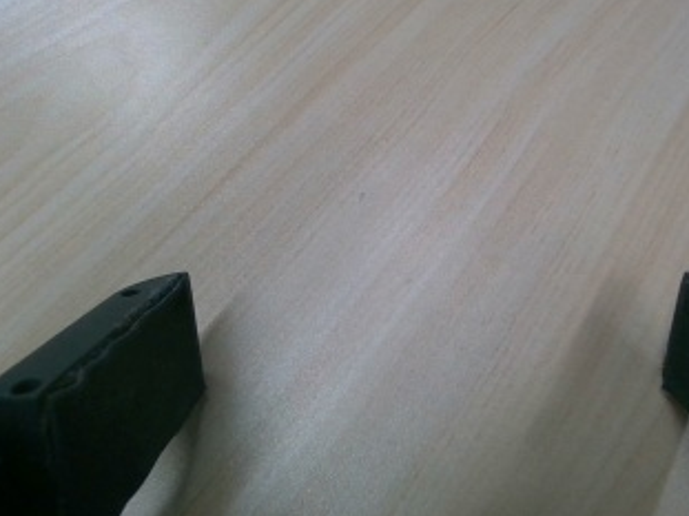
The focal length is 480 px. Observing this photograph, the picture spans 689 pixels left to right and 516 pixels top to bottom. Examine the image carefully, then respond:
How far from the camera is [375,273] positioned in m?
0.112

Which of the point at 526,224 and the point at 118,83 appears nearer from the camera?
the point at 526,224

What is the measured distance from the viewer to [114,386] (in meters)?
0.067

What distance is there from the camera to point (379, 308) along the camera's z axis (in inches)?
4.25

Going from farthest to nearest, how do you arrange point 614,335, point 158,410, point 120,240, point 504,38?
1. point 504,38
2. point 120,240
3. point 614,335
4. point 158,410

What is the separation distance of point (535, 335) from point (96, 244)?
0.345ft

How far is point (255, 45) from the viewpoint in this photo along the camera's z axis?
148mm

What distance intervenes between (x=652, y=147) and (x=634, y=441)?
0.077 m

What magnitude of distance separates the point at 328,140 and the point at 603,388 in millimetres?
90

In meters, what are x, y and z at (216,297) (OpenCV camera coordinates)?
(-0.029, 0.009, 0.112)

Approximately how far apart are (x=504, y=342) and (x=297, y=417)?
46 millimetres

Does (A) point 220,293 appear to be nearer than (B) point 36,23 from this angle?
Yes

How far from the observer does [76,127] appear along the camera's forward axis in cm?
13.9

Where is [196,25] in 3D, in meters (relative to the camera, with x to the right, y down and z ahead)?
(-0.046, -0.073, 0.154)

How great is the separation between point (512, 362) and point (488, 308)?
13mm

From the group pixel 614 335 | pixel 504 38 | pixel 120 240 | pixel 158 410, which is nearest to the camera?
pixel 158 410

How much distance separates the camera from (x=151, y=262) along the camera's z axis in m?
0.118

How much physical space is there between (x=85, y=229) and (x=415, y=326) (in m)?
0.084

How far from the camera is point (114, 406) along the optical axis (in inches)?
2.64

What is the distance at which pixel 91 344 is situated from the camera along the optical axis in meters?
0.067

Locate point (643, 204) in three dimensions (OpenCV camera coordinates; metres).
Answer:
(0.075, -0.013, 0.114)

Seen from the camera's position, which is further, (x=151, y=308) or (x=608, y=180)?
(x=608, y=180)

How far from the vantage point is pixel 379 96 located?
136 millimetres
